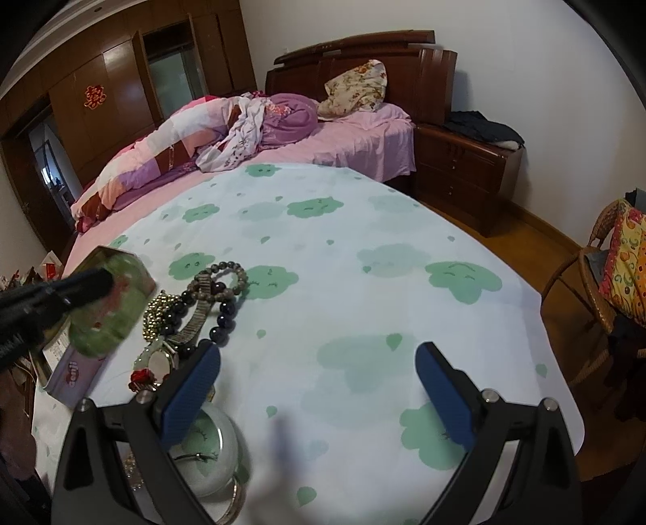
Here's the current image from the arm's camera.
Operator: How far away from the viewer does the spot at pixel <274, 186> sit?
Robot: ~35.5 centimetres
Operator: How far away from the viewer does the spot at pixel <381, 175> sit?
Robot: ~111.1 centimetres
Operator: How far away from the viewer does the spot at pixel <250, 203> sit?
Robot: ~33.5 centimetres
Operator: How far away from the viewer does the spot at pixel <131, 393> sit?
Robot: ~15.8 centimetres
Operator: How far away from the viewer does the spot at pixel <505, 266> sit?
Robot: ~17.9 centimetres
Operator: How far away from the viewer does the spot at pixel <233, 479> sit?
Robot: ~11.0 centimetres
